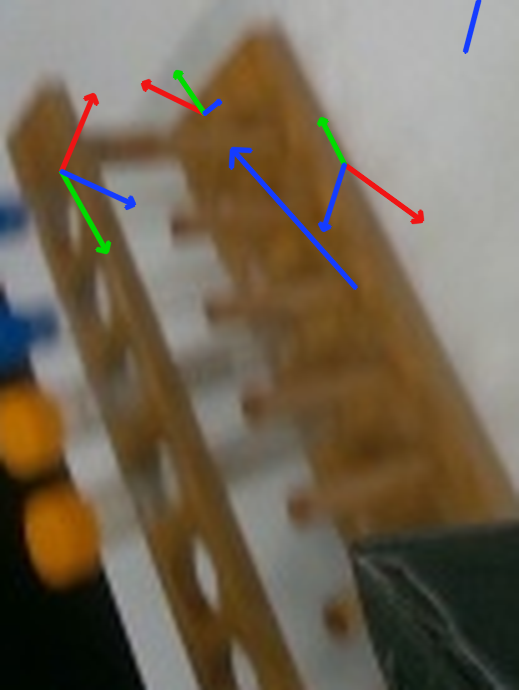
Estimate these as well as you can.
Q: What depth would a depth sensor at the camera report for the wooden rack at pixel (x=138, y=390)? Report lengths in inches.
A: 13.6 inches
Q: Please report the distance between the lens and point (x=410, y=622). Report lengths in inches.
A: 3.3 inches
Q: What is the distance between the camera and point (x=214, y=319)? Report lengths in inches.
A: 13.0 inches
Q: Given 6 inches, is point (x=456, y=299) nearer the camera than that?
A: no
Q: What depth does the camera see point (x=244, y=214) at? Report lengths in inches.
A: 13.8 inches
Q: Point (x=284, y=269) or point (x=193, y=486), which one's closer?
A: point (x=193, y=486)
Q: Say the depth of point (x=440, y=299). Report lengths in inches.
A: 14.0 inches
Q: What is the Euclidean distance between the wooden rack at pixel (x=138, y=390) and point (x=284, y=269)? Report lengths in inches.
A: 2.9 inches
